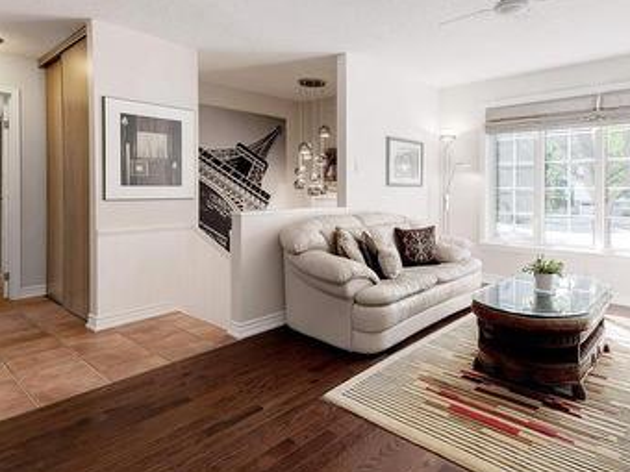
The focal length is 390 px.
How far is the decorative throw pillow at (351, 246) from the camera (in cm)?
333.5
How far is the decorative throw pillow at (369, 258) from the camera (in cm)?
349.8
